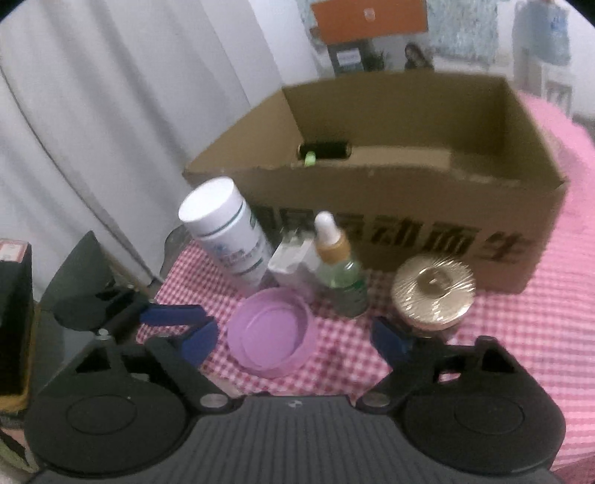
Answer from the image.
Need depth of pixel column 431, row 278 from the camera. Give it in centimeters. I'd say 16.6 cm.
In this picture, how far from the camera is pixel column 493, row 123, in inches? About 9.7 in from the camera.
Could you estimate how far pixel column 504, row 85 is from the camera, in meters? I'd estimate 0.198 m.
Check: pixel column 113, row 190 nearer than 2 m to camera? Yes.
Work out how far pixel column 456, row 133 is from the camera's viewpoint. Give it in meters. 0.287 m from the camera.
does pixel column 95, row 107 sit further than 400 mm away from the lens Yes.
